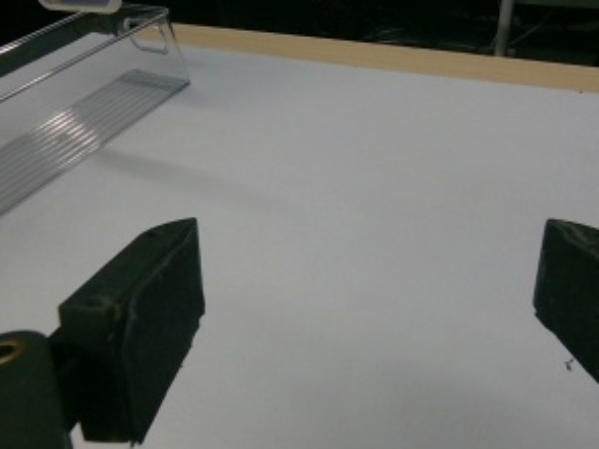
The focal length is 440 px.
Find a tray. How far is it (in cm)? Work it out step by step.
Pixel: (7, 118)
Edges: (4, 47), (60, 172)
Size in pixels = √((60 - 4)² + (172 - 47)²) = 137 px
True size ≈ 12.0 cm
Depth = focal length · true size / size in pixels = 440 · 12.0 / 137 = 38.5 cm
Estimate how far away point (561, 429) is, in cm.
18.0
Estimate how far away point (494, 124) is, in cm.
33.8
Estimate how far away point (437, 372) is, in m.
0.204
